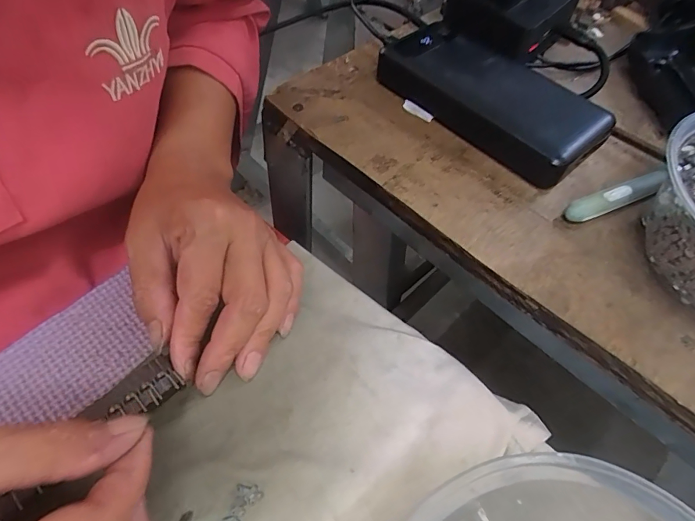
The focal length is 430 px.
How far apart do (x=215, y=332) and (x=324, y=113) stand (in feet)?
0.580

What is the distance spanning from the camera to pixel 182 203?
0.679 feet

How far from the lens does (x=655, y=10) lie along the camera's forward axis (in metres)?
0.401

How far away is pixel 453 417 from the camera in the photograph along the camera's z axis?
0.708ft

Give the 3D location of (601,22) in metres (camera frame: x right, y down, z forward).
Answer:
(0.244, -0.229, 0.414)

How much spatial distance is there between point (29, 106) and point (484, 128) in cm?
25.0

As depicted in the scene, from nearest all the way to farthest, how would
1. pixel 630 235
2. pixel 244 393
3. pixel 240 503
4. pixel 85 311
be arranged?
1. pixel 240 503
2. pixel 244 393
3. pixel 85 311
4. pixel 630 235

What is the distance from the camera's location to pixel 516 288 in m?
0.233

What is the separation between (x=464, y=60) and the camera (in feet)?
1.001

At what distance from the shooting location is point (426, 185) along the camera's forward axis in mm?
270

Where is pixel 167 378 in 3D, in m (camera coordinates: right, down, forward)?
(-0.087, 0.057, 0.207)

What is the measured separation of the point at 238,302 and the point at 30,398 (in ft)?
0.368

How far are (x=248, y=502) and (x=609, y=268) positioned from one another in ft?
0.737

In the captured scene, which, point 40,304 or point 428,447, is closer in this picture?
point 428,447

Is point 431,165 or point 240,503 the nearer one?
point 240,503

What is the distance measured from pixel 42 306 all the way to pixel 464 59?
32.8 centimetres

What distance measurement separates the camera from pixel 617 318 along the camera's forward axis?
22.7 cm

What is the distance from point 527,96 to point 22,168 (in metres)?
0.299

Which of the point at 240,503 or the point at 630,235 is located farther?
the point at 630,235

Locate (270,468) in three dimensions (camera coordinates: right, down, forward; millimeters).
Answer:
(-35, 95, 196)

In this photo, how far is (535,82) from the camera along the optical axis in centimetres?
30.1

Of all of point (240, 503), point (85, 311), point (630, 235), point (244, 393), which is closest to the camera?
point (240, 503)

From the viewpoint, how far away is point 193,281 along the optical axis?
8.06 inches
